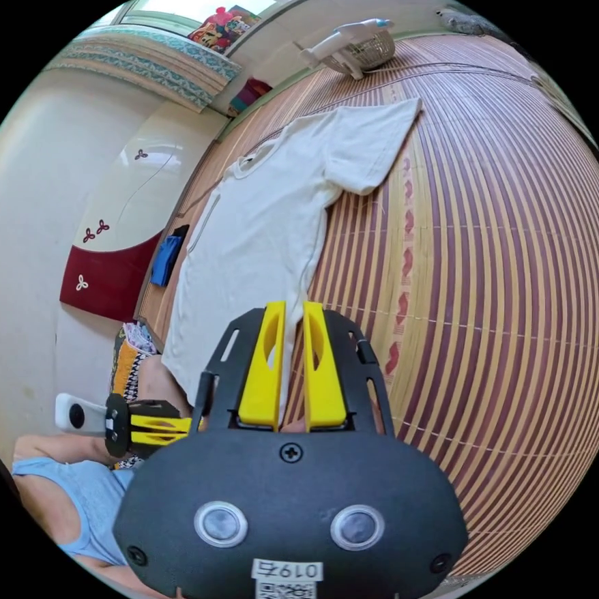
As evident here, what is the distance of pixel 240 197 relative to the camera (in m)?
0.419

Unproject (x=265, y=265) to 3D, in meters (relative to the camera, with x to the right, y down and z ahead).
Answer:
(-0.052, -0.051, 0.284)

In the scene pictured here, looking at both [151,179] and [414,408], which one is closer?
[414,408]

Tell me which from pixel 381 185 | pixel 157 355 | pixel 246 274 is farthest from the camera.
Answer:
pixel 157 355

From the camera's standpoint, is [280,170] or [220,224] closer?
[280,170]

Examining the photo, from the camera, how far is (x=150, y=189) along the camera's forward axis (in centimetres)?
95.4

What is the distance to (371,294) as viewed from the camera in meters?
0.170

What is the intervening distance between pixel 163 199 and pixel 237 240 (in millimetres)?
1209

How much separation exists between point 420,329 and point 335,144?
0.295 m

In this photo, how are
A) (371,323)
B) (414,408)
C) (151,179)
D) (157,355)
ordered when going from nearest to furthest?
1. (414,408)
2. (371,323)
3. (157,355)
4. (151,179)

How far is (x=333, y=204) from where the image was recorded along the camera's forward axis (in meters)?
0.231

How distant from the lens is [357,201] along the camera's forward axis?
206 millimetres

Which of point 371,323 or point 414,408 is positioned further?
point 371,323

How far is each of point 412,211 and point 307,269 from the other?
0.130m

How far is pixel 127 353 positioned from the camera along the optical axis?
2.134 ft

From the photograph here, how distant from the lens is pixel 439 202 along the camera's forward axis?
13.8 cm

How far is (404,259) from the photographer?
6.10 inches

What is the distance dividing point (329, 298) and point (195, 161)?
5.412ft

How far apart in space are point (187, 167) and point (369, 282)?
1635mm

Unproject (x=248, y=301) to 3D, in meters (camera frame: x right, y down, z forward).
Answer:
(-0.079, 0.002, 0.292)

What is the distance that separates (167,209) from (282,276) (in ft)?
4.444

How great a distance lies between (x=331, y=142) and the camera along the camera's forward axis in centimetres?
25.5

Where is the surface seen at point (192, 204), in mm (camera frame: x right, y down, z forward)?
(-631, -573, 954)
